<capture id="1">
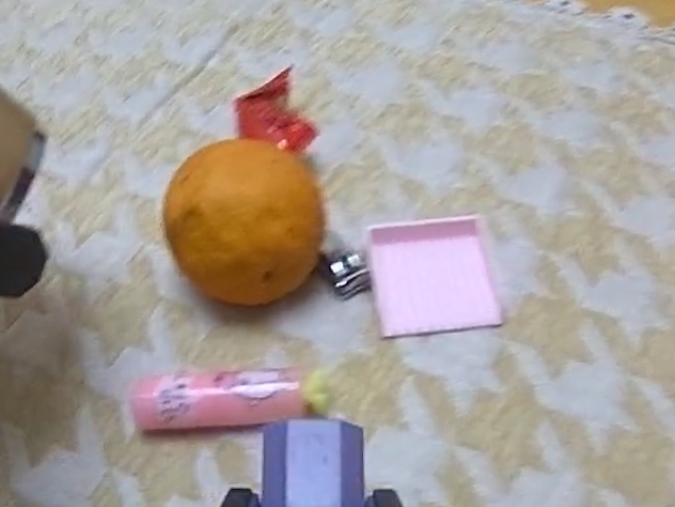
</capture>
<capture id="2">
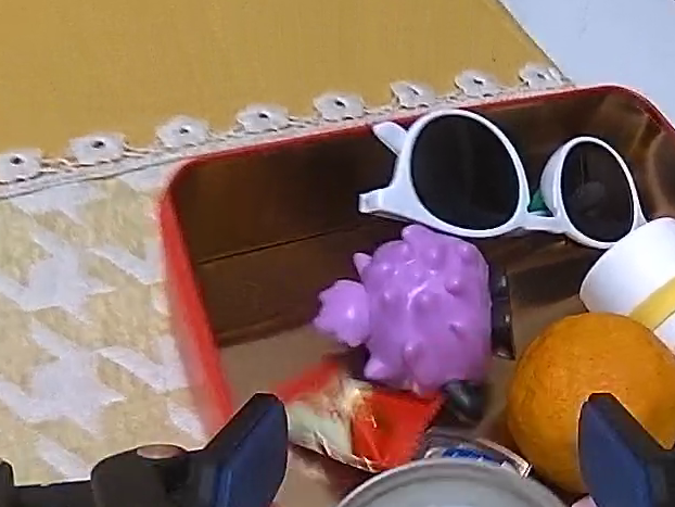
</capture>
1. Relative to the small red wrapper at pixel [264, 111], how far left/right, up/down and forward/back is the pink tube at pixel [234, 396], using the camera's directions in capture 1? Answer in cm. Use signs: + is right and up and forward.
[-0.4, -10.7, -7.6]
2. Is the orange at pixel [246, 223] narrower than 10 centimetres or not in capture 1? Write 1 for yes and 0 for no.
1
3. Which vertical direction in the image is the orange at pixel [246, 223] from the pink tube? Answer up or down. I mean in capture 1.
up
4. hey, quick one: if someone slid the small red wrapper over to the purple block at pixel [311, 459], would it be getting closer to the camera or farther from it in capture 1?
closer
